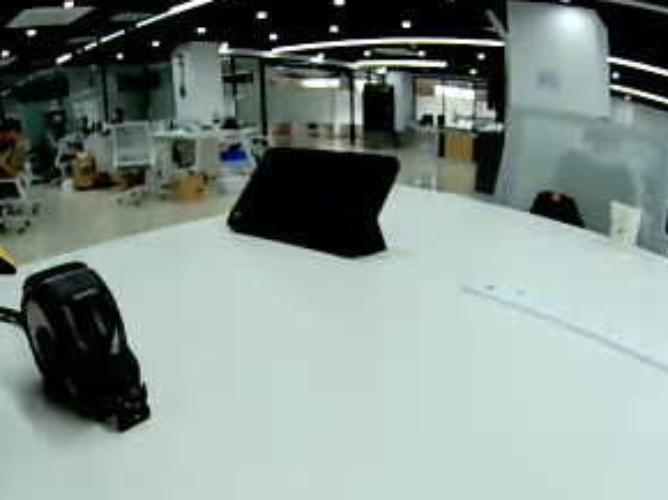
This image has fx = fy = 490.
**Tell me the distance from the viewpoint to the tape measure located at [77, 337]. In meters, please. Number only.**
0.243

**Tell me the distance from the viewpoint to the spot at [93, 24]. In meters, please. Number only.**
4.577

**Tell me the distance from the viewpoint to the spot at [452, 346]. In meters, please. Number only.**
0.386

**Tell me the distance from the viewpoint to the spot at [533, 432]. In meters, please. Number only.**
0.283

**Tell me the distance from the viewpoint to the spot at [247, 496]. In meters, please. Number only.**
0.209

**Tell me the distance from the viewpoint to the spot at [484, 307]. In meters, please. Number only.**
0.478

